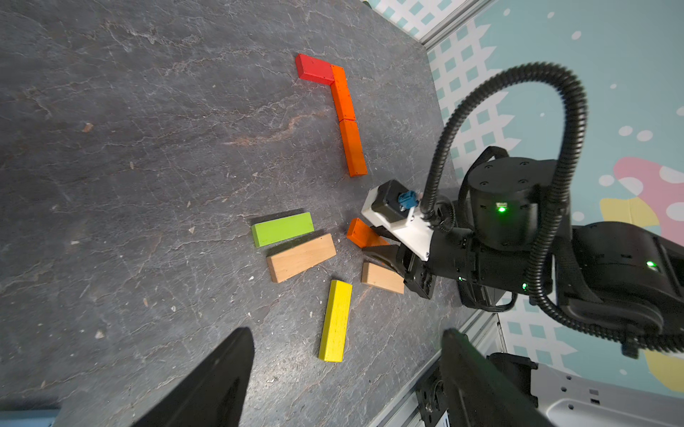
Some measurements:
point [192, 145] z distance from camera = 248mm
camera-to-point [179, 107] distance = 247mm
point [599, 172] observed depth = 506mm
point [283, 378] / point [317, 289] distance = 95mm
